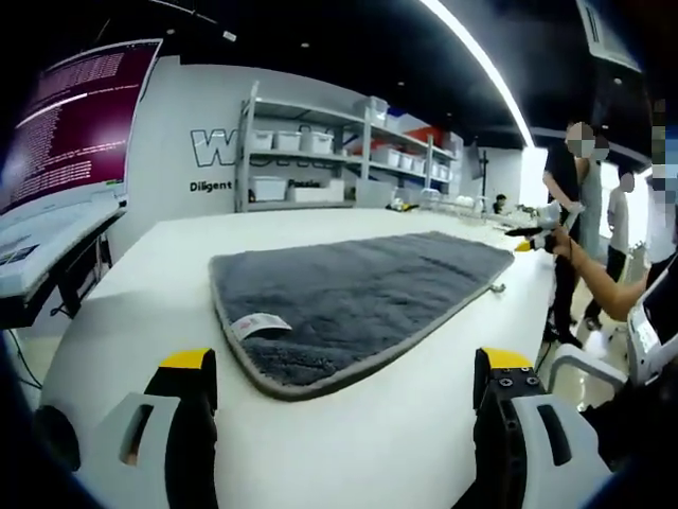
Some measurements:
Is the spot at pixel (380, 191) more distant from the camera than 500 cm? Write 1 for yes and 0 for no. 0
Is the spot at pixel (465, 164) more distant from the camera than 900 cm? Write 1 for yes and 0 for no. 0
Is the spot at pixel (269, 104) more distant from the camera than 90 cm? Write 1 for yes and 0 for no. 1
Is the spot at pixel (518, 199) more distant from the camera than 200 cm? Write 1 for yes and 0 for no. 1
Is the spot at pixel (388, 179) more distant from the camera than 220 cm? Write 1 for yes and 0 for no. 1
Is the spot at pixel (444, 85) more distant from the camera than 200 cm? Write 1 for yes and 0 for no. 1
